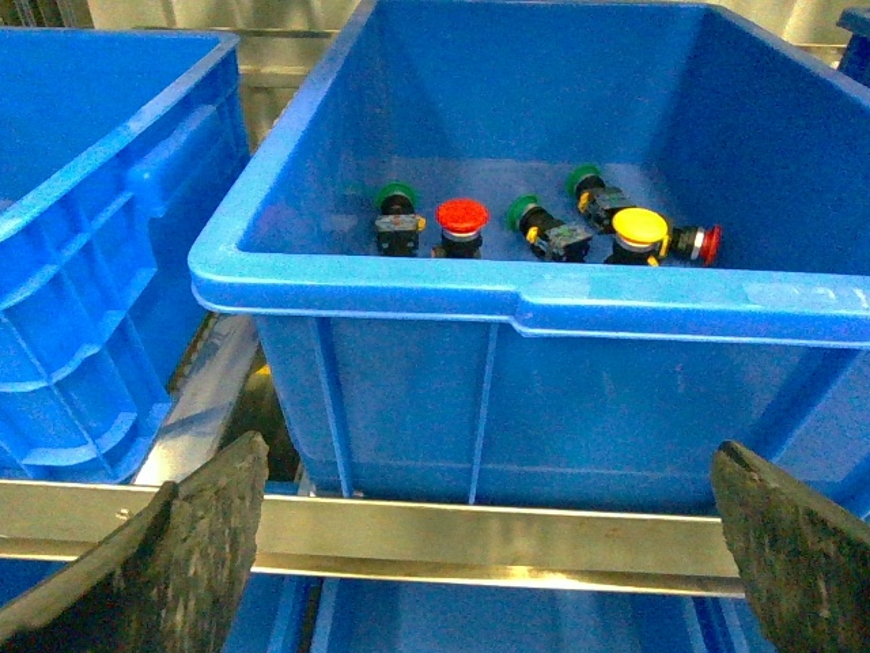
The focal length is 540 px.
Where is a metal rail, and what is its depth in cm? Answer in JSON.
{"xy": [351, 538], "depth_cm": 28.7}
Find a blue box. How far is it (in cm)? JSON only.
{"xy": [125, 146], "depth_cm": 27.6}
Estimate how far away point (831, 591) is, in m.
0.073
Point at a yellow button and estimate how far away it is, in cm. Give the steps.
Position in the image: (639, 225)
Opposite edges: (613, 226), (666, 226)
Apparent span = 666 − 613 = 53 px
True span ≈ 4.0 cm
Distance = focal length × true span / apparent span = 540 × 4.0 / 53 = 40.8 cm
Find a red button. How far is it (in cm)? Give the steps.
Position in the image: (460, 216)
Opposite edges: (435, 216), (488, 216)
Apparent span = 488 − 435 = 53 px
True span ≈ 4.0 cm
Distance = focal length × true span / apparent span = 540 × 4.0 / 53 = 40.8 cm
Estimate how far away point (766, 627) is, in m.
0.086
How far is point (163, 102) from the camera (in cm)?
31.5
